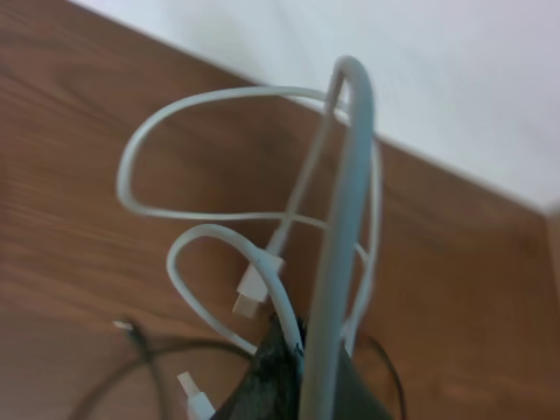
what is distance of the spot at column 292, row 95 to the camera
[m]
0.551 m
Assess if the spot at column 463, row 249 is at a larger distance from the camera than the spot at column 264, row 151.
yes
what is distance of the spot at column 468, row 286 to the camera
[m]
0.553 m
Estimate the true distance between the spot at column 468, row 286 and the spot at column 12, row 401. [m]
0.553 m
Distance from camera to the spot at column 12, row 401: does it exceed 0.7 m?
no
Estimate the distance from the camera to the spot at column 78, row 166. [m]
0.397 m
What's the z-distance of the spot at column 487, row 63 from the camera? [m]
0.471 m
